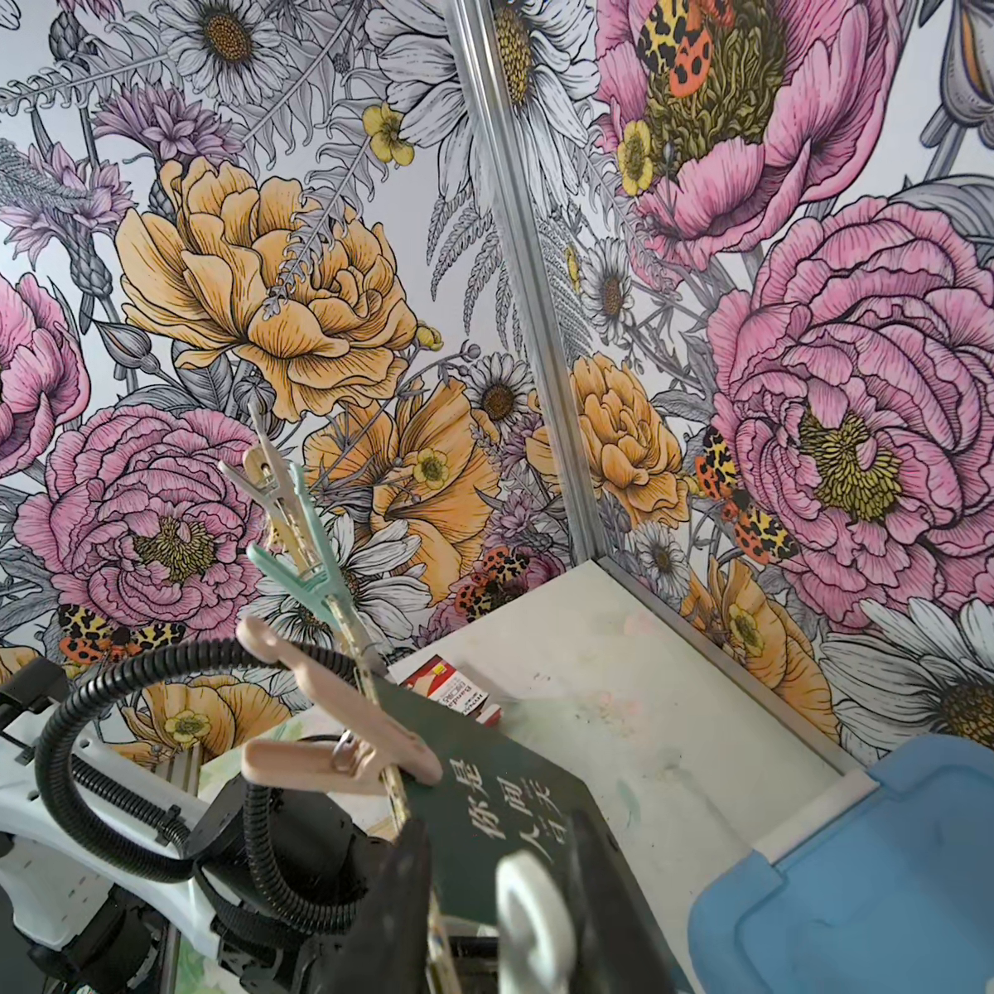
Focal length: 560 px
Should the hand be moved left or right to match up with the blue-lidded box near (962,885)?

Right.

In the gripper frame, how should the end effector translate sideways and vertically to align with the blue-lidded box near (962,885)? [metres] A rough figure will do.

Right: 0.27 metres; down: 0.23 metres.

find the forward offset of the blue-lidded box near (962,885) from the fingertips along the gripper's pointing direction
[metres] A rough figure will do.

0.14 metres.

